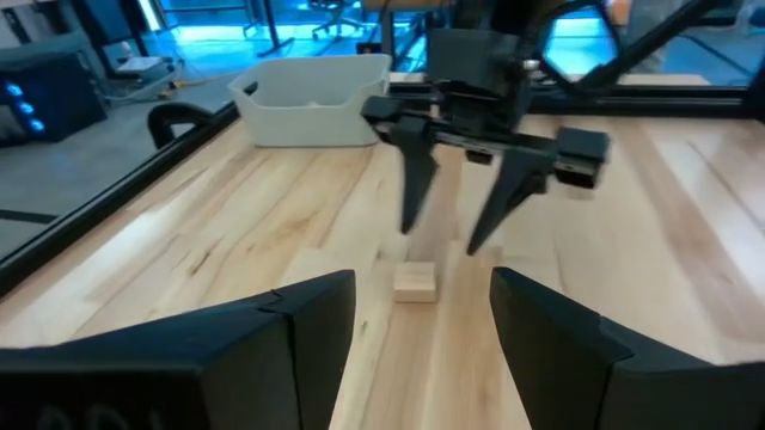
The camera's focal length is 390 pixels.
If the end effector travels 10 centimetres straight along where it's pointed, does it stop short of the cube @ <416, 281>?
Yep
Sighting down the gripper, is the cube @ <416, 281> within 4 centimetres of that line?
Nope
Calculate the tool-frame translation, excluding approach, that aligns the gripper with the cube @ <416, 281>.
Right: 1.2 centimetres; down: 8.6 centimetres
